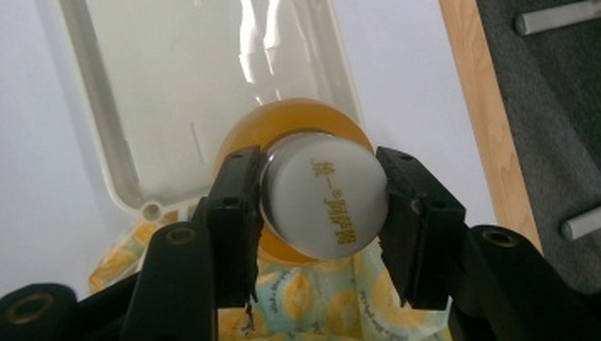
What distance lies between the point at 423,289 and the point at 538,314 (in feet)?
0.10

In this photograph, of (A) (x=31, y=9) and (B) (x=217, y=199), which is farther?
(A) (x=31, y=9)

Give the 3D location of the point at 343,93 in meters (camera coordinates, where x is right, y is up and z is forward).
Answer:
(0.037, 0.069, 0.325)

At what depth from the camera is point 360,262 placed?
1.020 feet

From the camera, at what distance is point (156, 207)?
265 millimetres

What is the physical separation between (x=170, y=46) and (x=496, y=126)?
380 mm

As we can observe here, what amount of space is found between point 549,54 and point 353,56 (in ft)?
4.28

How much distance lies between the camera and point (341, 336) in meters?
0.29

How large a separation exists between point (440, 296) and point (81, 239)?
279 millimetres

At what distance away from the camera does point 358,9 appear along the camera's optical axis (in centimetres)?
35.9

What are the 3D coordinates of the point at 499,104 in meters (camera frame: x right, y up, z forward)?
(0.241, 0.080, 0.452)

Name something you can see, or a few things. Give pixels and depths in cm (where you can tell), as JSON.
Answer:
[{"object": "cloth", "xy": [321, 313], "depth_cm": 32.2}, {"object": "small orange jar", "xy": [308, 125]}]

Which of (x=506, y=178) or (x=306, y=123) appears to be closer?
(x=306, y=123)

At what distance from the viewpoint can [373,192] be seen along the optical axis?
0.09 metres

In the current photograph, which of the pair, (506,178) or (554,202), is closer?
(506,178)

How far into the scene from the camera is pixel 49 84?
266 mm

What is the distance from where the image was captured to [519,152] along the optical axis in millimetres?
1271

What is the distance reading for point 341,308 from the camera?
326 millimetres
